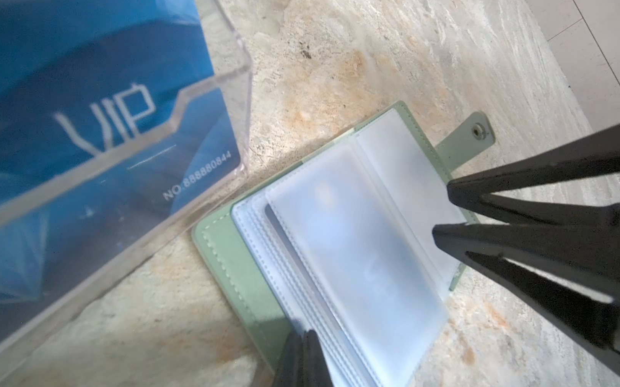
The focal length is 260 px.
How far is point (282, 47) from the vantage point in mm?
144

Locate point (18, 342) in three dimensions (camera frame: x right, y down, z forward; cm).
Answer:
(-7.5, 3.6, 6.2)

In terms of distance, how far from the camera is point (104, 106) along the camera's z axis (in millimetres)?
59

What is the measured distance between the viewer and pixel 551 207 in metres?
0.123

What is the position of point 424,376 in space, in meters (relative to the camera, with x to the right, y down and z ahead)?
(0.057, 0.085, 0.128)

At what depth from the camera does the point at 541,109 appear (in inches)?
14.16

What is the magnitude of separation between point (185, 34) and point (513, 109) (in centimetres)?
35.9

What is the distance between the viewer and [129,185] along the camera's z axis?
6.8 cm

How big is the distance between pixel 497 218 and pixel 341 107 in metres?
0.098

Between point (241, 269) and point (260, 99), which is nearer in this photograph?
point (241, 269)

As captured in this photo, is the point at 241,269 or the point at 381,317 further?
the point at 381,317

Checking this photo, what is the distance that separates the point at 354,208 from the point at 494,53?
33.8cm

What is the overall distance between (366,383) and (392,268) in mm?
46

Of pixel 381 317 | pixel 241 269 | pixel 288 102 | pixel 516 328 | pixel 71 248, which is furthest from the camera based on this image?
pixel 516 328

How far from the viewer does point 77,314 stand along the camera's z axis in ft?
0.232

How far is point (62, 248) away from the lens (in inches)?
2.38

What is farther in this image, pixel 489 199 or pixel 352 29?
pixel 352 29

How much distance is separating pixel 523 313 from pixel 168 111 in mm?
252

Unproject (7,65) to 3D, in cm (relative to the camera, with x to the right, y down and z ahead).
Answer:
(-5.5, -2.2, 4.5)

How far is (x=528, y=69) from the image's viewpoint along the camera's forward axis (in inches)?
15.06

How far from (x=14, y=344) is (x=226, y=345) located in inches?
2.16

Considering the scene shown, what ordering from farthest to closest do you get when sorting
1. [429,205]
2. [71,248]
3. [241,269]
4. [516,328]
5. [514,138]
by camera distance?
[514,138] → [516,328] → [429,205] → [241,269] → [71,248]

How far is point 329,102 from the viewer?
5.95 inches
